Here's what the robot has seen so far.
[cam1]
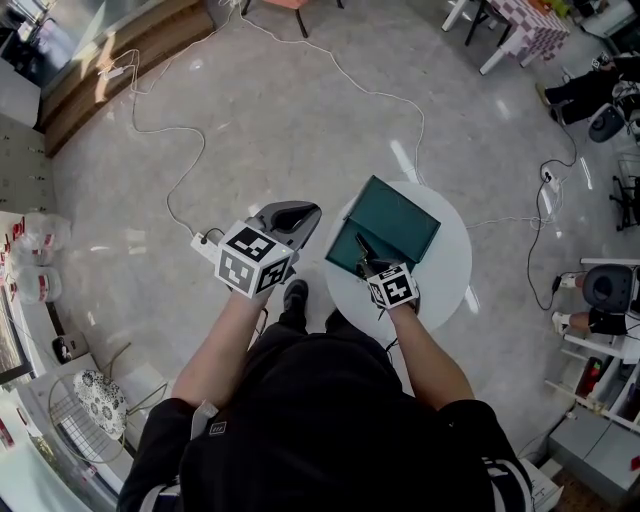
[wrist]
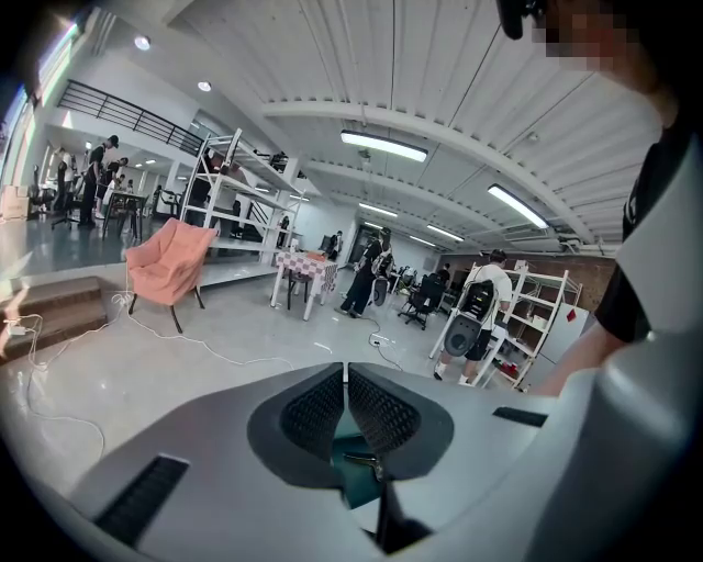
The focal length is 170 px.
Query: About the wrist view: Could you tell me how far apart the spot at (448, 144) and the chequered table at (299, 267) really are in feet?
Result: They're about 7.7 feet apart.
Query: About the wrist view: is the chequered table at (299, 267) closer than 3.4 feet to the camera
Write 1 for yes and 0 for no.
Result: 0
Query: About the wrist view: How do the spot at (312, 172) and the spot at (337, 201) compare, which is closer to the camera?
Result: Going with the spot at (312, 172).
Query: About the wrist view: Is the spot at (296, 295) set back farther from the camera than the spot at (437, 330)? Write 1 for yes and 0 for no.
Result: 0
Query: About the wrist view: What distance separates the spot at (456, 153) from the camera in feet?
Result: The spot at (456, 153) sits about 5.7 feet away.
